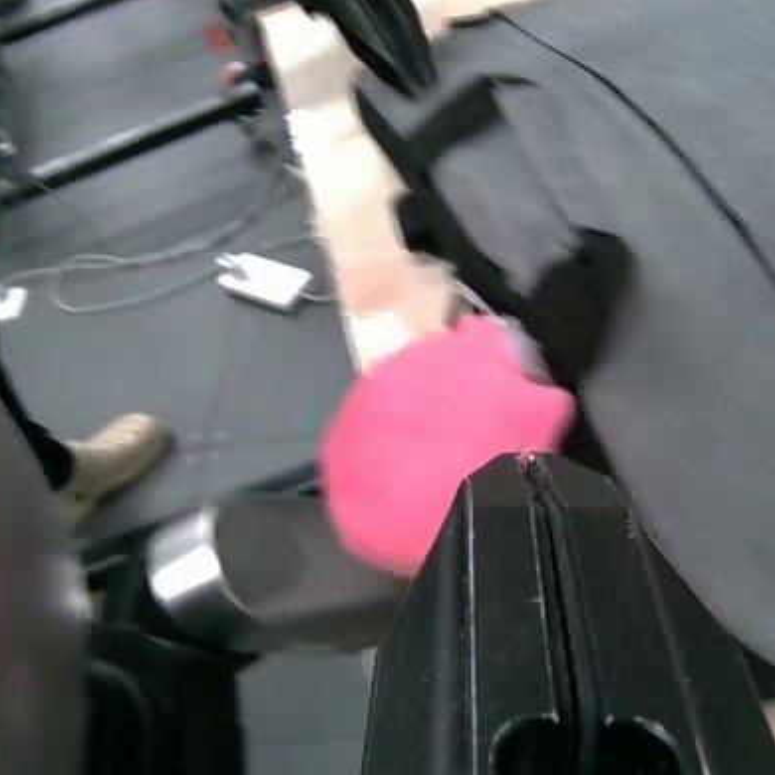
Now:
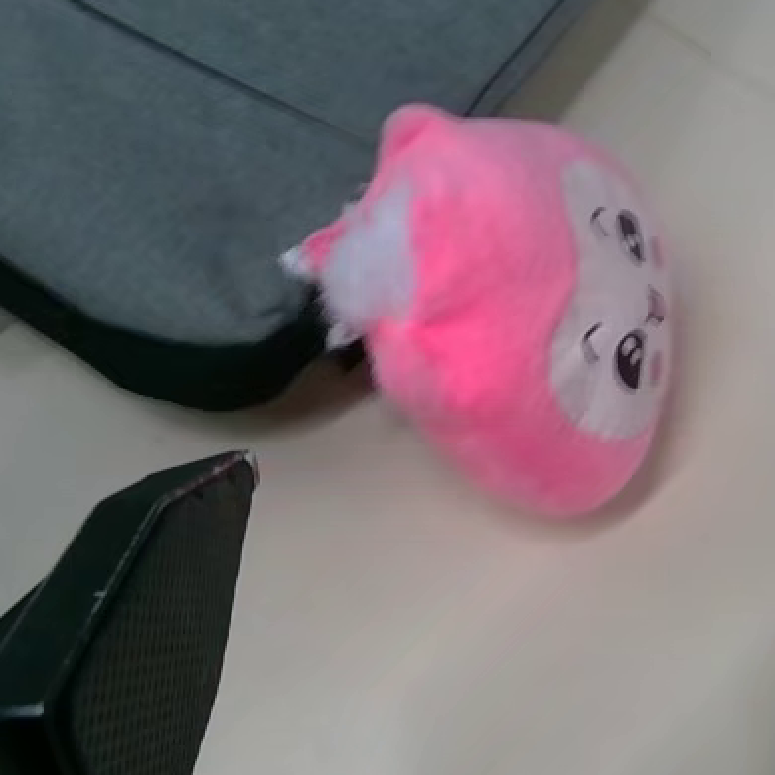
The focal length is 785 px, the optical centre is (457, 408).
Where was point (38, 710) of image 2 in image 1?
on the gripper
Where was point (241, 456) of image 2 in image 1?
on the gripper
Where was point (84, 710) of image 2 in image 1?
on the gripper
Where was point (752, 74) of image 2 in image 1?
out of view
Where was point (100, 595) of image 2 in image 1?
on the gripper
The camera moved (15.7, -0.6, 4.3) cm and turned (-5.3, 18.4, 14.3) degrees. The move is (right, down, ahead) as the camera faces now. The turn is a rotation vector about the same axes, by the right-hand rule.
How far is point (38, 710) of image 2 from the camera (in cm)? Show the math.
Same point in image 1: it moves with the camera, so can't triangulate
Estimated depth: about 5.6 cm
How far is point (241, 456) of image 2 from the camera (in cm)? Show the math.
Same point in image 1: it moves with the camera, so can't triangulate
Estimated depth: about 10.0 cm
